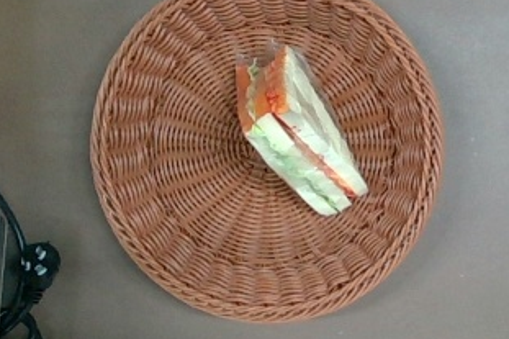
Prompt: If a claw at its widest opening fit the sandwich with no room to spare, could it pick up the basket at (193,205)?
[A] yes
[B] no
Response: B

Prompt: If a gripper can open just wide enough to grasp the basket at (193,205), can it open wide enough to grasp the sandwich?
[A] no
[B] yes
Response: B

